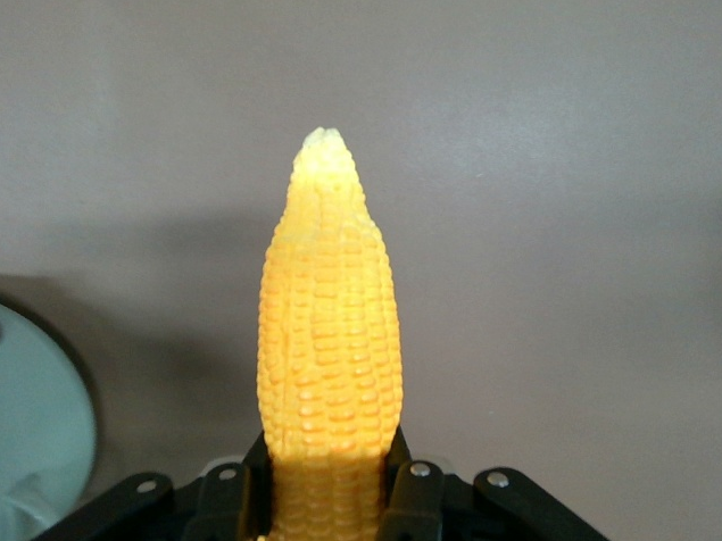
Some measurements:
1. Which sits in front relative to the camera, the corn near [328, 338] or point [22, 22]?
The corn near [328, 338].
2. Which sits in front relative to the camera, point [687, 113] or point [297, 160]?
Point [297, 160].
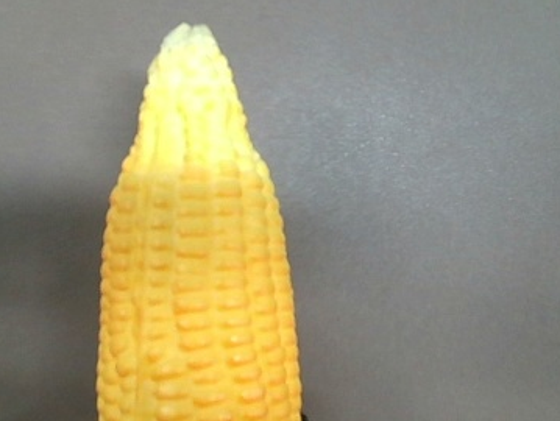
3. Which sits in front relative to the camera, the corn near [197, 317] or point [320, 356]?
The corn near [197, 317].
